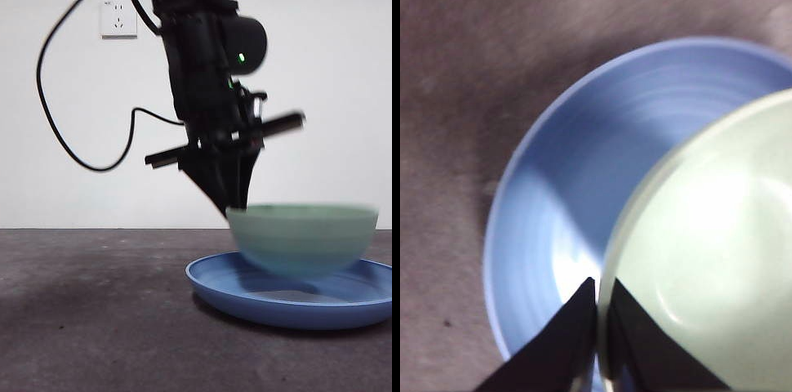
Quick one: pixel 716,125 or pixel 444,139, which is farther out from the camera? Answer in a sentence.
Pixel 444,139 sits farther back.
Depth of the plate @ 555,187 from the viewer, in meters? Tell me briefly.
Roughly 0.174 m from the viewpoint.
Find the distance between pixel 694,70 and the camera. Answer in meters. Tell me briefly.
Depth: 0.177 m.
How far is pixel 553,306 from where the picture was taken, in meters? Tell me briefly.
0.183 m or so.
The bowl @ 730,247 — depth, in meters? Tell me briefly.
About 0.161 m from the camera.
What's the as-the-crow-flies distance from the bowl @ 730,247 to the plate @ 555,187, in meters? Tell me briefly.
0.081 m or so.
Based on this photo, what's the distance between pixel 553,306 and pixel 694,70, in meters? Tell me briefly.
Roughly 0.131 m in a straight line.
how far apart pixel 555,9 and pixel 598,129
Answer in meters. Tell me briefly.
0.058 m
